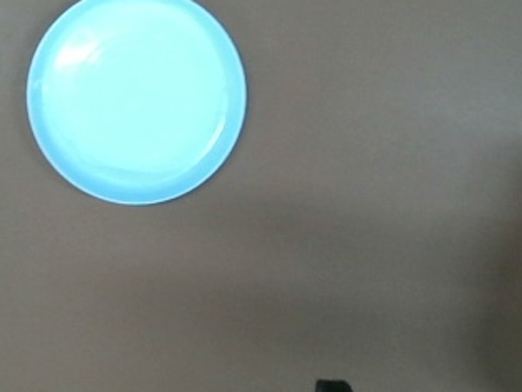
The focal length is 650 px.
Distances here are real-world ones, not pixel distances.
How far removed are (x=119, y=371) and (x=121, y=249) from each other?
0.114 m

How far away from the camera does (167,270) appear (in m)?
0.585

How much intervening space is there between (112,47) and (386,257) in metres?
0.315

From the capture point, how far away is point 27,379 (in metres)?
0.572

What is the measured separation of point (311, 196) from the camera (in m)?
0.603

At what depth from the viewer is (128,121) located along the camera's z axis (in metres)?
0.552

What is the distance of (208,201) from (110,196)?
89 mm

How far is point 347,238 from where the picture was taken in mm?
615

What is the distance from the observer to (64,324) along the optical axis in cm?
57.2

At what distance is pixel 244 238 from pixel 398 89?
0.641ft

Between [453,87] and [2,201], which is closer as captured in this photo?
[2,201]

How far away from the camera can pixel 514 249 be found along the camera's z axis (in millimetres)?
651

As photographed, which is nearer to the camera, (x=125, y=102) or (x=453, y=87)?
(x=125, y=102)

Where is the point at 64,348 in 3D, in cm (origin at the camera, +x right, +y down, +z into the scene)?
(-18.0, 13.9, 57.5)

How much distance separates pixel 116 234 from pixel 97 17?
191 millimetres

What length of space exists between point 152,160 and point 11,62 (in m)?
0.150

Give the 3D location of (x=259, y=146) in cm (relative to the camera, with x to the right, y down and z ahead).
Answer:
(-0.3, -4.5, 58.6)

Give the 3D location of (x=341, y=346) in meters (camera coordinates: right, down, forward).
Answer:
(0.072, 0.140, 0.629)

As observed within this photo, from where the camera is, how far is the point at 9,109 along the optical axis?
536 mm

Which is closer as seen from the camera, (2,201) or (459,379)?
(2,201)

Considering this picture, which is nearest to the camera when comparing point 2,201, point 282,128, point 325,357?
point 2,201

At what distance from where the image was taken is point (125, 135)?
1.816ft

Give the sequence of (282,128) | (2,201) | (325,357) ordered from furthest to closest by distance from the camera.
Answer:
(325,357) > (282,128) > (2,201)
